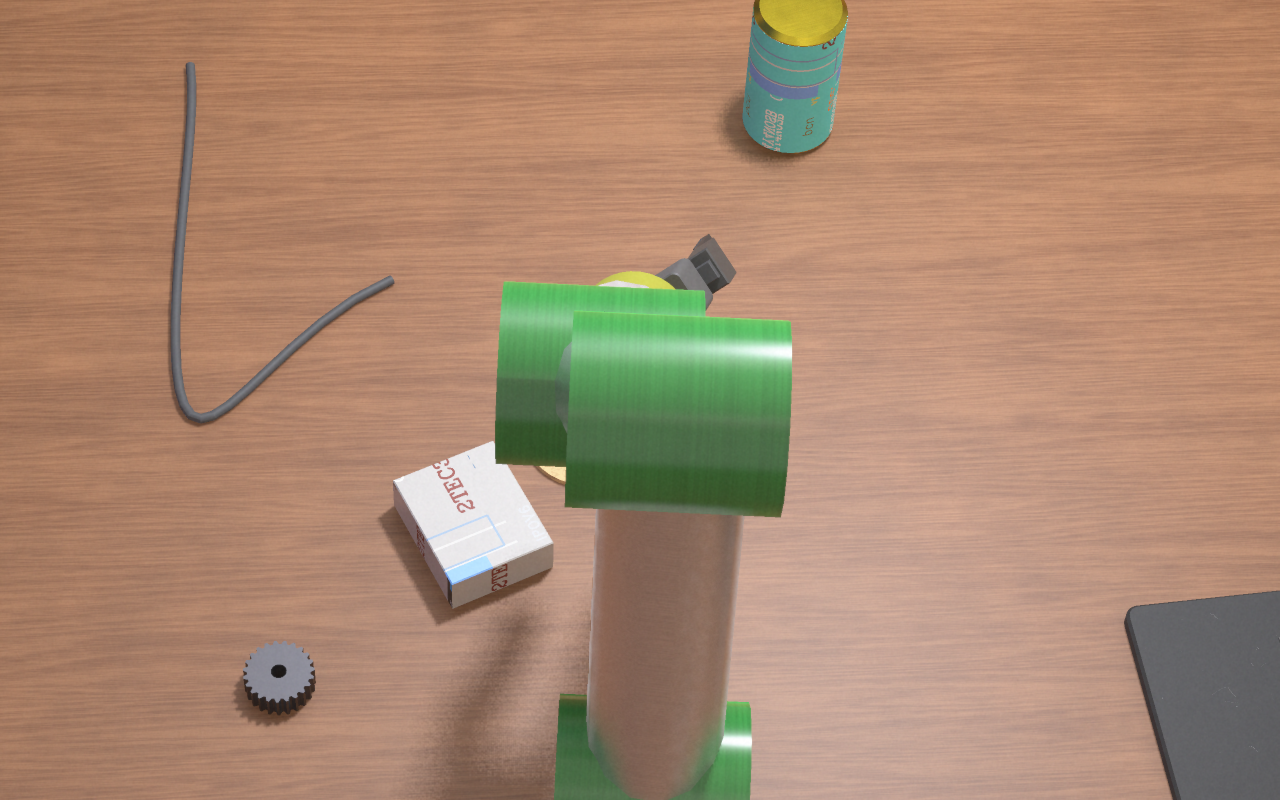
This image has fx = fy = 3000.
camera depth of point (x=583, y=534): 1.96 metres
the can at pixel (x=793, y=72) camera depth: 2.08 metres
distance from camera to point (x=600, y=447): 1.41 metres
camera depth of the gear at pixel (x=279, y=678): 1.87 metres
3D distance between the can at pixel (x=793, y=72) and point (x=758, y=469): 0.72 metres
estimated depth of the box at pixel (x=473, y=524): 1.93 metres
nearer of point (x=50, y=321) and point (x=758, y=469): Point (x=758, y=469)
point (x=773, y=100) distance from viewpoint: 2.11 metres
